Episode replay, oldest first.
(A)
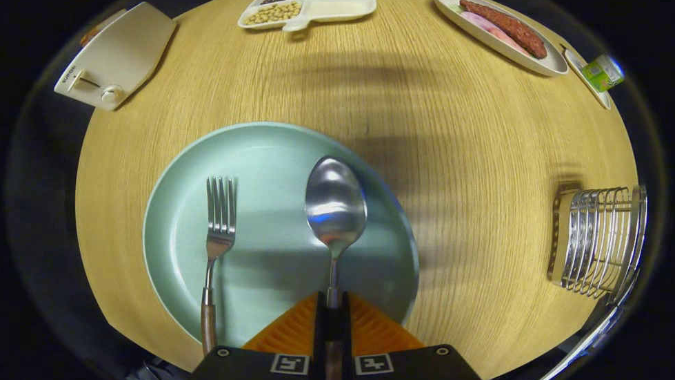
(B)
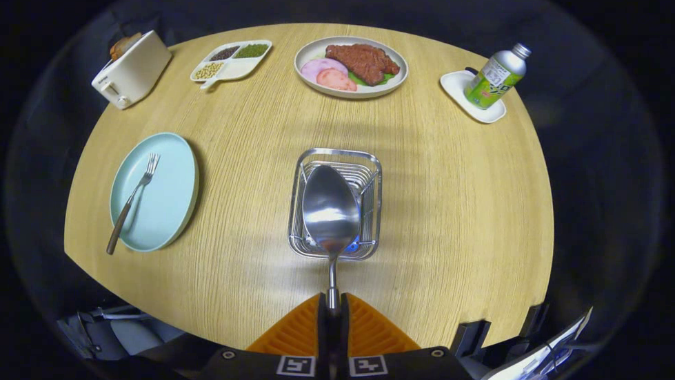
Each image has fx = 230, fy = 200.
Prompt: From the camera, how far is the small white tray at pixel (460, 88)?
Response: ~34.6 centimetres

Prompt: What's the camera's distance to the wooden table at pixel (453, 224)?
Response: ~27.8 centimetres

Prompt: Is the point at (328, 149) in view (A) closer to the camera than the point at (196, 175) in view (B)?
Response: yes

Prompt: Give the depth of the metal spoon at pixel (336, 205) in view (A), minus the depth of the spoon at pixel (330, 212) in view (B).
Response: -2.1 centimetres

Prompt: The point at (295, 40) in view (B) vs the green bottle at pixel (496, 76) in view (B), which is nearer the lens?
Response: the green bottle at pixel (496, 76) in view (B)

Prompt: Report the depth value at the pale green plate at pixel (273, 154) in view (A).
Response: ~15.0 centimetres

